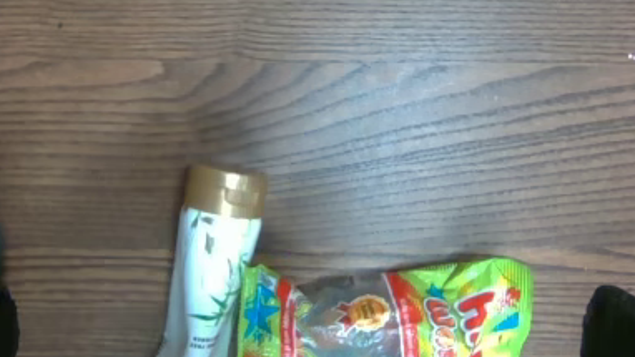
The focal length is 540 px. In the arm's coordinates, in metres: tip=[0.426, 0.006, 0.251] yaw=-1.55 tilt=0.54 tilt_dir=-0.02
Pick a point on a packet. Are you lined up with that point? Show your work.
Packet: pixel (381, 346)
Going straight down, the gripper lands at: (282, 208)
Offset right in the image ≈ 0.056 m
Offset up in the image ≈ -0.074 m
Image right, in the arm's axes = (cos(yaw), sin(yaw)) = (cos(-1.55), sin(-1.55)) = (0.021, -1.000)
Image up, in the arm's axes = (-sin(yaw), cos(yaw)) = (1.000, 0.021)
Move = offset right · image right + offset up · image up = 0.056 · (0.021, -1.000) + (-0.074) · (1.000, 0.021) = (-0.073, -0.058) m
Goal = tip + move = (0.426, 0.006) + (-0.073, -0.058) = (0.353, -0.052) m
Length of the move = √((-0.073)² + (-0.058)²) = 0.093 m
Lined up (within 0.02 m)? 0.093 ≥ 0.02, so no
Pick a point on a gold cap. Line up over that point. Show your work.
Gold cap: pixel (226, 190)
Going straight down, the gripper lands at: (282, 208)
Offset right in the image ≈ -0.032 m
Offset up in the image ≈ 0.014 m
Image right, in the arm's axes = (cos(yaw), sin(yaw)) = (cos(-1.55), sin(-1.55)) = (0.021, -1.000)
Image up, in the arm's axes = (-sin(yaw), cos(yaw)) = (1.000, 0.021)
Move = offset right · image right + offset up · image up = -0.032 · (0.021, -1.000) + 0.014 · (1.000, 0.021) = (0.013, 0.032) m
Goal = tip + move = (0.426, 0.006) + (0.013, 0.032) = (0.439, 0.038) m
Length of the move = √(0.013² + 0.032²) = 0.035 m
Lined up to begin with (within 0.02 m)? 0.035 ≥ 0.02, so no
